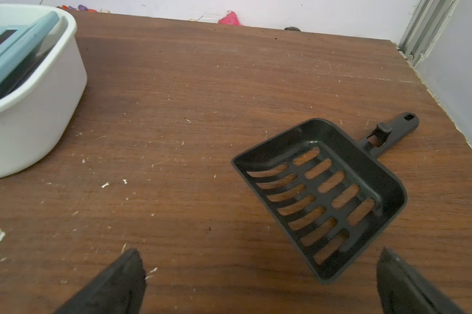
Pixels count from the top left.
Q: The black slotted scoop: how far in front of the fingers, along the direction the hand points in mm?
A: 95 mm forward.
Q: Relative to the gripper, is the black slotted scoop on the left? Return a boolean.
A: False
